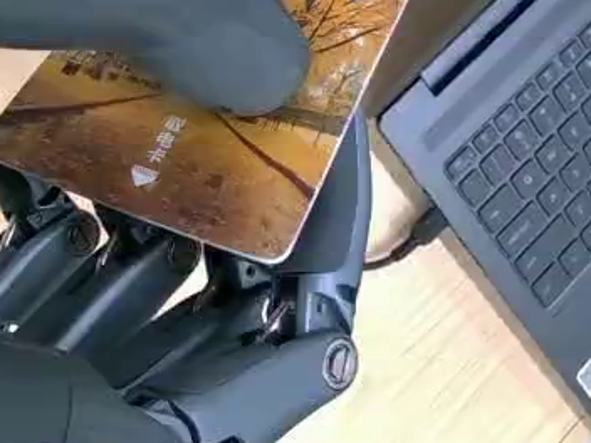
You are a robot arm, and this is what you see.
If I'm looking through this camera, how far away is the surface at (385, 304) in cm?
37.5 cm
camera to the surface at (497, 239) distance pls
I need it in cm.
37.5 cm
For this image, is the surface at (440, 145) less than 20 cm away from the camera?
nope
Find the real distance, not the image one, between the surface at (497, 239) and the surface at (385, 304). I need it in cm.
6.7 cm
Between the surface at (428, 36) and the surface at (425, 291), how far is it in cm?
13.1 cm
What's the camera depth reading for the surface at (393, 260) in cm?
35.8 cm
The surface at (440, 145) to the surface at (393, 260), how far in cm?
6.1 cm
